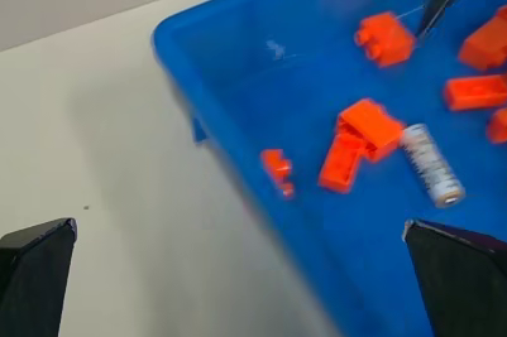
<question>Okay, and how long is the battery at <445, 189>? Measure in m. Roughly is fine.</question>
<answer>0.05</answer>
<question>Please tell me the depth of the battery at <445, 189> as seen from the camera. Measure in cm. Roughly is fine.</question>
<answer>24</answer>
